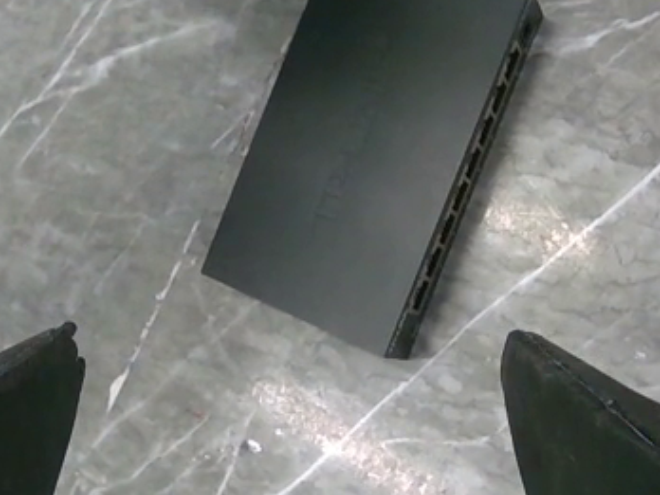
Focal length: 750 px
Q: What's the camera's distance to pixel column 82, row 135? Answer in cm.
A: 42.8 centimeters
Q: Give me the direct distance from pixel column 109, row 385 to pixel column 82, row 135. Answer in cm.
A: 14.5 centimeters
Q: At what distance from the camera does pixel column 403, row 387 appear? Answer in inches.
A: 12.5 inches
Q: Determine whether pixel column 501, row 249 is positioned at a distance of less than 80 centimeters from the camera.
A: yes
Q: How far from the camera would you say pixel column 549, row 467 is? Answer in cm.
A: 12.4 centimeters
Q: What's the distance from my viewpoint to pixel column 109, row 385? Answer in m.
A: 0.389 meters
